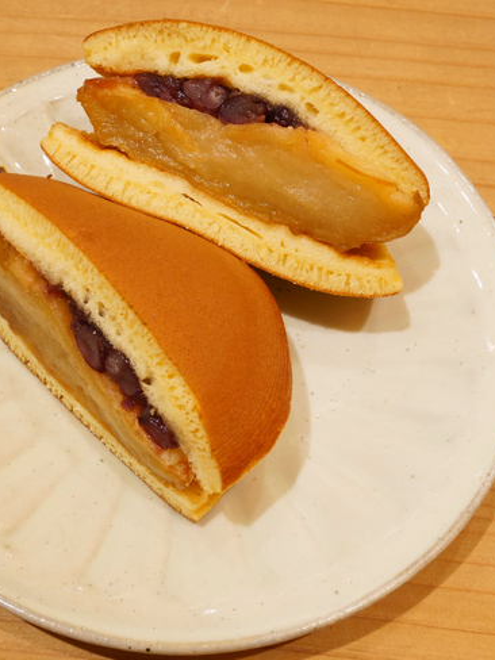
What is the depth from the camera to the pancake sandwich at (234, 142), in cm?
26.6
